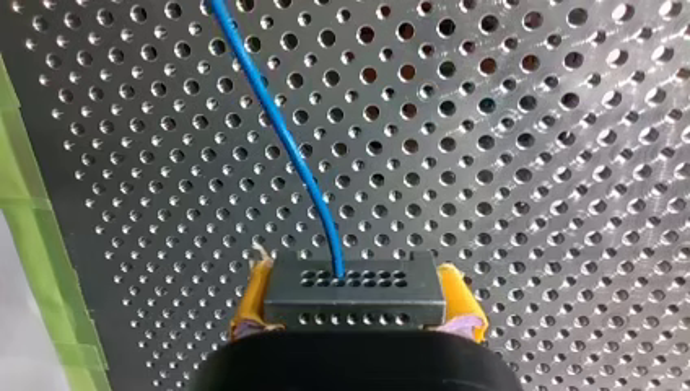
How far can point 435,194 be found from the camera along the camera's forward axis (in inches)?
11.31

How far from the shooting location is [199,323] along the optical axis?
36.0 centimetres

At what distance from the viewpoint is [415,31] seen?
246mm

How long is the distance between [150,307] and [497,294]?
244mm

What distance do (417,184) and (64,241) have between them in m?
0.249

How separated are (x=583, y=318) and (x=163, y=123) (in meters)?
0.286

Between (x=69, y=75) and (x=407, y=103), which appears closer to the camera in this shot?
(x=407, y=103)

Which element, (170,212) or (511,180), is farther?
(170,212)

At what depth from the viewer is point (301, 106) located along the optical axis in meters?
0.273

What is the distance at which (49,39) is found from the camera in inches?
10.88

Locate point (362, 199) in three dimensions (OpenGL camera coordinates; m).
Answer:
(0.009, 0.006, -0.295)

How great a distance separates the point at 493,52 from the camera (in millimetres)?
245

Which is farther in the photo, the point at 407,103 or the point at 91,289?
the point at 91,289

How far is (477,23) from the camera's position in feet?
0.787

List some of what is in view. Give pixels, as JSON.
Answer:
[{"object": "grey connector block", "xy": [353, 287]}, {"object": "blue cable", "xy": [280, 129]}]

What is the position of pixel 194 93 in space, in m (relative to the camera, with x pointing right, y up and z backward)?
(-0.087, 0.066, -0.280)

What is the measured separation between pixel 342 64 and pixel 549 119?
112 mm

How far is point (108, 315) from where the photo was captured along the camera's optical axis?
1.217ft
